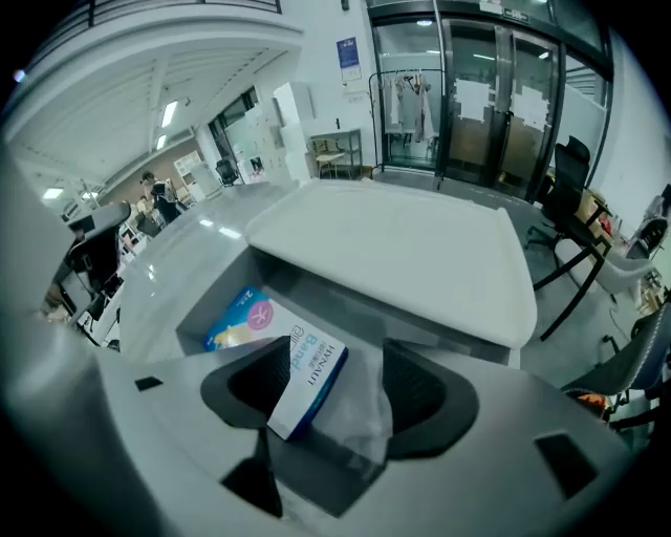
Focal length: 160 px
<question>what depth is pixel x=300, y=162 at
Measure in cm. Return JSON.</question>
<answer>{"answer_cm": 238.7}</answer>
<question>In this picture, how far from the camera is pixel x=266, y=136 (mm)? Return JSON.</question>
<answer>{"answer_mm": 2305}</answer>
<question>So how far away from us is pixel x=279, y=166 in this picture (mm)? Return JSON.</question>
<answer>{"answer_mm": 2687}</answer>
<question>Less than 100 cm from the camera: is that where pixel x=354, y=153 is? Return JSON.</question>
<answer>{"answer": false}</answer>
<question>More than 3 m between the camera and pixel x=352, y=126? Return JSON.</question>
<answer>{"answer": false}</answer>
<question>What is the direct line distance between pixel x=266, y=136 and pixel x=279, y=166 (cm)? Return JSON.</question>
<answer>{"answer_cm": 60.4}</answer>
